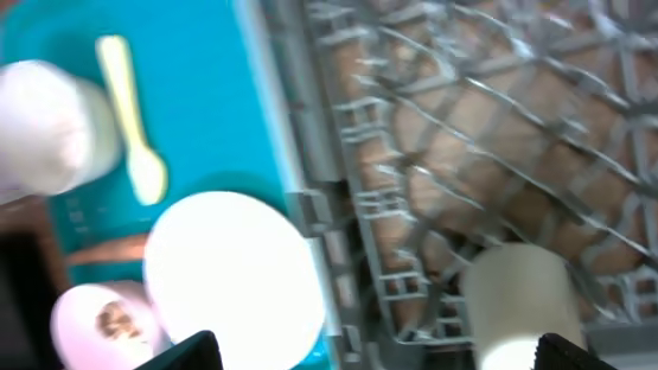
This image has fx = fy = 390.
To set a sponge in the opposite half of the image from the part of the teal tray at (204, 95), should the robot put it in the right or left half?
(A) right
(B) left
(A)

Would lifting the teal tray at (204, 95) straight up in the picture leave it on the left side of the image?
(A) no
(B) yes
(B)

